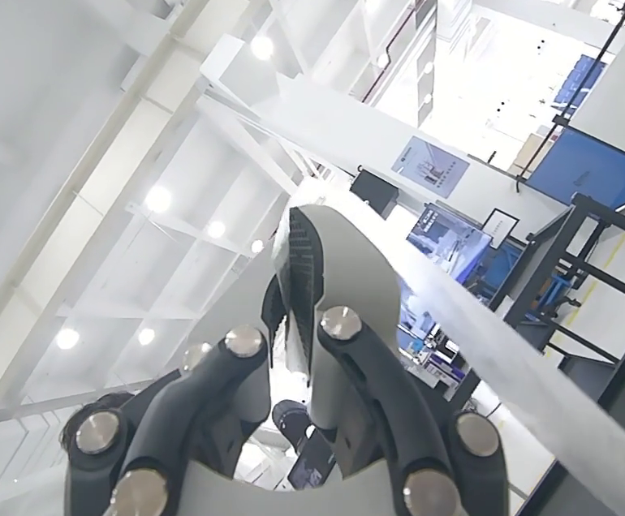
point x=357, y=292 distance from lens	9.8 cm
d(point x=357, y=292, point x=247, y=382)	3.3 cm
closer to viewer point x=257, y=406 vs point x=173, y=477	point x=173, y=477
point x=364, y=377 distance to camera	8.0 cm
